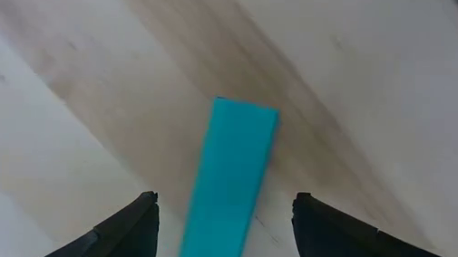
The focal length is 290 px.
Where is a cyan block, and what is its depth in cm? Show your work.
Pixel: (230, 192)
Opposite edges: (192, 189), (256, 203)
Size in the image = √((256 − 192)² + (203 − 189)²) = 66 px
Real size ≈ 2.5 cm
Distance = focal length × real size / size in the image = 290 × 2.5 / 66 = 11.0 cm
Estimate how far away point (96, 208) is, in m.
0.125
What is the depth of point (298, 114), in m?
0.120
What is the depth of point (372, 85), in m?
0.119
